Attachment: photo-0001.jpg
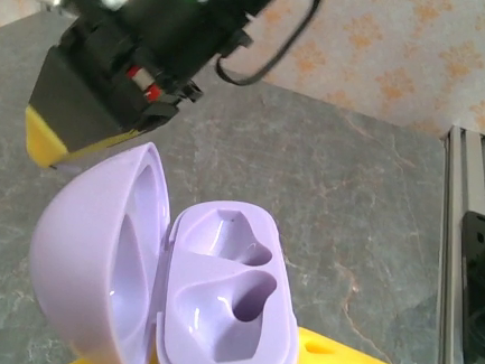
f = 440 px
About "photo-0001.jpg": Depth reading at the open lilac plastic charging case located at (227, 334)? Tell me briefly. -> 6.7 cm, roughly.
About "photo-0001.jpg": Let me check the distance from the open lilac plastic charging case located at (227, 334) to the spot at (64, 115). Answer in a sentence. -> They're about 20.6 cm apart.
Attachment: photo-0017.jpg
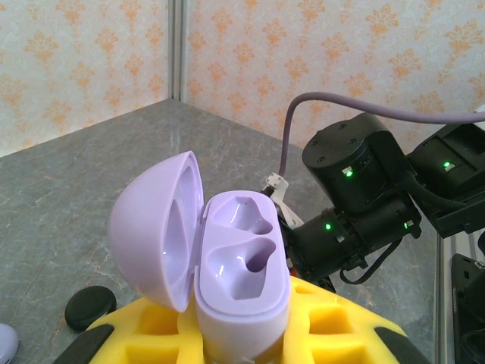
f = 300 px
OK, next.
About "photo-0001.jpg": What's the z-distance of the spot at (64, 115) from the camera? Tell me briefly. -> 23.9 cm.
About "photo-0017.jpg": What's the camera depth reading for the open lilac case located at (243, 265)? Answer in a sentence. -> The camera is 7.0 cm from the open lilac case located at (243, 265).
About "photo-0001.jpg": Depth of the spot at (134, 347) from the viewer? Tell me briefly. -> Roughly 5.9 cm from the viewpoint.
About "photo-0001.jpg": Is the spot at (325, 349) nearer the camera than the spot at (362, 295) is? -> yes
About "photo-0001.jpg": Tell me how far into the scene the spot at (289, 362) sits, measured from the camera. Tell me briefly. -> 5.8 cm.
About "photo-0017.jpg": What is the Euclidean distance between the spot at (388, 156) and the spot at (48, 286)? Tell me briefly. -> Roughly 37.6 cm.
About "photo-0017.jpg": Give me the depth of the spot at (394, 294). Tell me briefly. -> Approximately 39.5 cm.
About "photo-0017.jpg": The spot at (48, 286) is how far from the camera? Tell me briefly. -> Around 33.7 cm.
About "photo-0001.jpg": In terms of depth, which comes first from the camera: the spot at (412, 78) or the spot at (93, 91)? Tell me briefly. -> The spot at (93, 91).
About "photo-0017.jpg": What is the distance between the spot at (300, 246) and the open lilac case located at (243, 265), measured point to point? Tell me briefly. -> Straight line: 22.6 cm.
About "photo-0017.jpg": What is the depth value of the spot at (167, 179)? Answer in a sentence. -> Its depth is about 6.4 cm.
